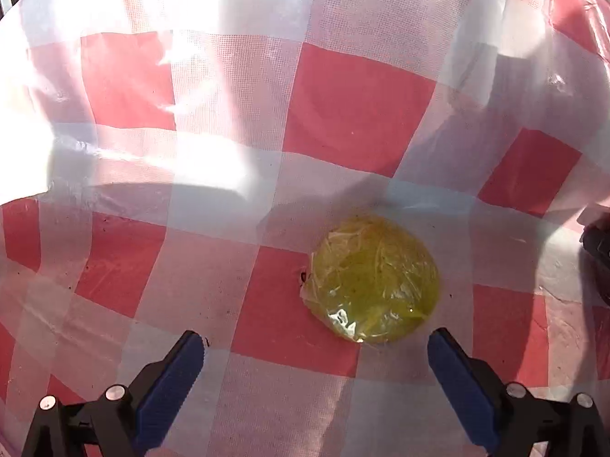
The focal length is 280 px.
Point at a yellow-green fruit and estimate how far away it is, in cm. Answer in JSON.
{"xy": [373, 283], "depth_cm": 10.4}
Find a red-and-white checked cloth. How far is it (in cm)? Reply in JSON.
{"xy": [177, 122], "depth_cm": 11.4}
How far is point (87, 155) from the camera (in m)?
0.120
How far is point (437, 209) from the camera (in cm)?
14.5
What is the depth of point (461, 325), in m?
0.122
